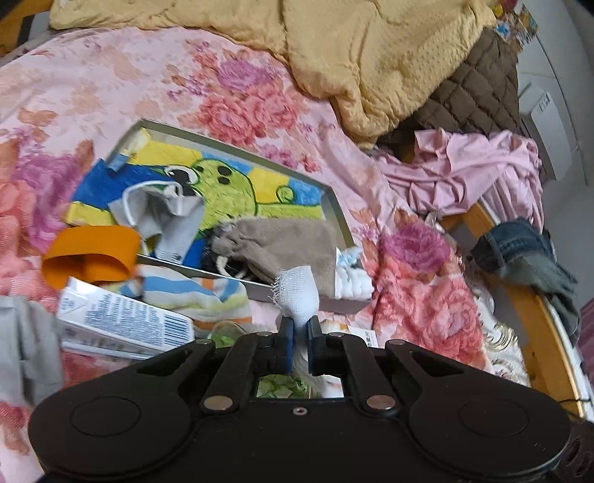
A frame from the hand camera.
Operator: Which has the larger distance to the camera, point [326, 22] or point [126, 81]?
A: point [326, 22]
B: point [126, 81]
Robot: A
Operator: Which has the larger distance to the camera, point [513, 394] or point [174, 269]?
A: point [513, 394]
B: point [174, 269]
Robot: B
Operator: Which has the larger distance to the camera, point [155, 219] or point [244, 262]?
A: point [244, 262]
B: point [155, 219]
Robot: A
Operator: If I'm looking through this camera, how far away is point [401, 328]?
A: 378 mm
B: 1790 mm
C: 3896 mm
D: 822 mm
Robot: A
